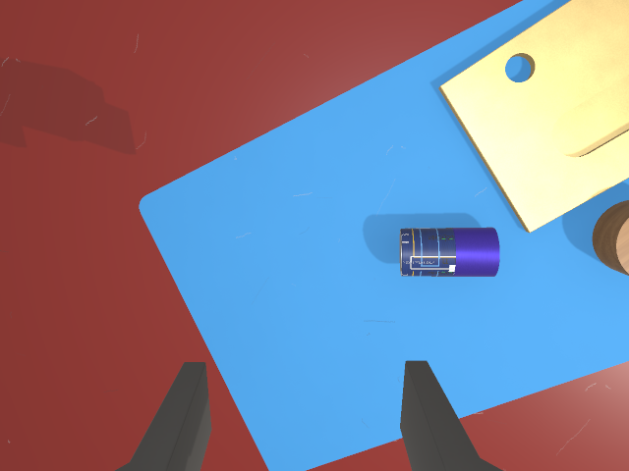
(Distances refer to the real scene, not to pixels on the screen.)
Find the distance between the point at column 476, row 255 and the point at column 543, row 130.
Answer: 9.4 cm
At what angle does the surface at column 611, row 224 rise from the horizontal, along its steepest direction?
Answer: 90°
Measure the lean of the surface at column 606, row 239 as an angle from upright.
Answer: 0°
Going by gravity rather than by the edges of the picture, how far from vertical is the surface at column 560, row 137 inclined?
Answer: 90°
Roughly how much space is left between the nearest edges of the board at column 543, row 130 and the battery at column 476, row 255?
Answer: 2.0 cm
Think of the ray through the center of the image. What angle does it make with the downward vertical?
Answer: 12°
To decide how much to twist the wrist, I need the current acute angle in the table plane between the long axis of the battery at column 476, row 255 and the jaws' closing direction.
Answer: 2°
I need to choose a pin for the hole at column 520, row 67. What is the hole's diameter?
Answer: 1.8 cm
